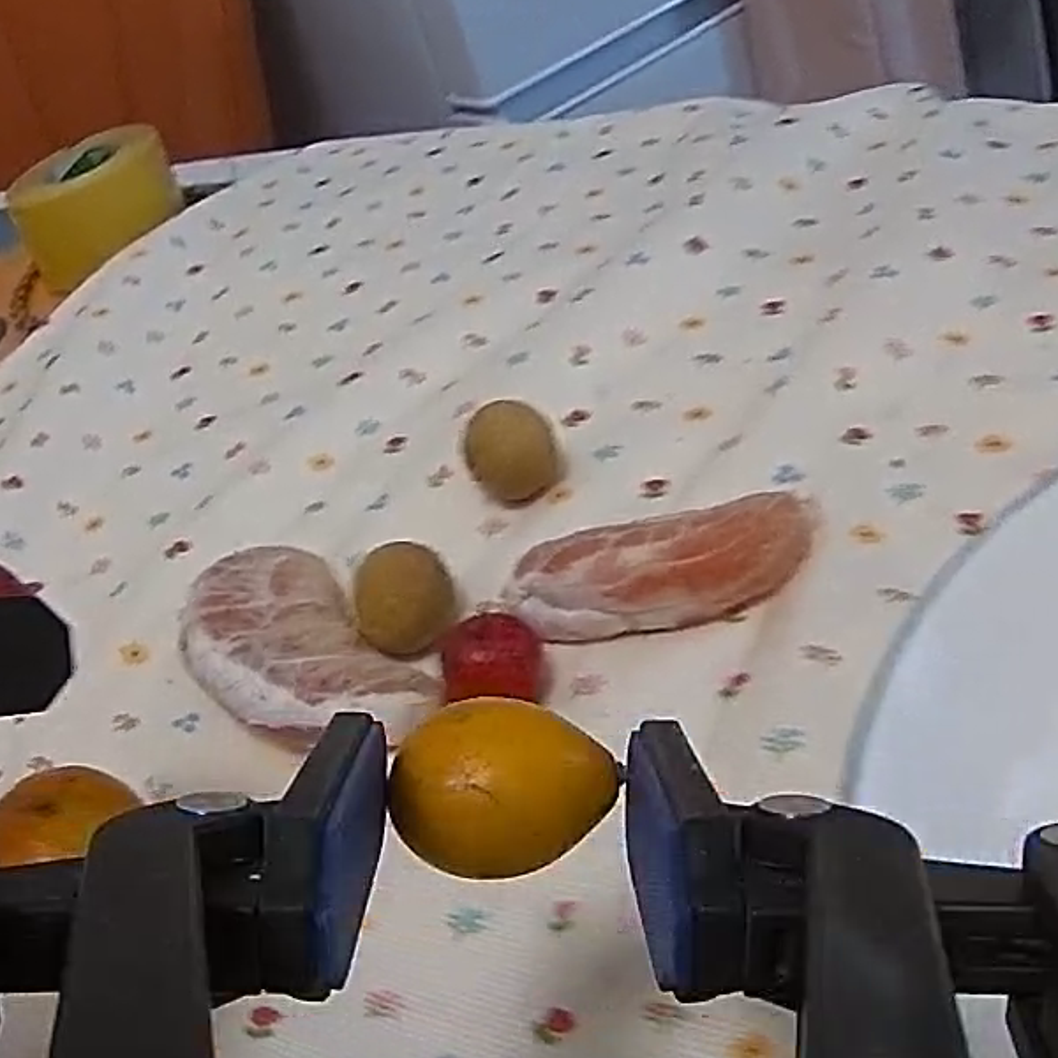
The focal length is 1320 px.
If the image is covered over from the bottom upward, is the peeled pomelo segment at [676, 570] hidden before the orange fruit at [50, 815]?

no

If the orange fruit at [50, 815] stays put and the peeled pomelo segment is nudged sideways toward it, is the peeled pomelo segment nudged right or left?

left

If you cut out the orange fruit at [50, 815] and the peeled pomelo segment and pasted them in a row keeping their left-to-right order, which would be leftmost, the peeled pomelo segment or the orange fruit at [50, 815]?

the orange fruit

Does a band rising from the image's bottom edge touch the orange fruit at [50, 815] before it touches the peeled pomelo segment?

yes

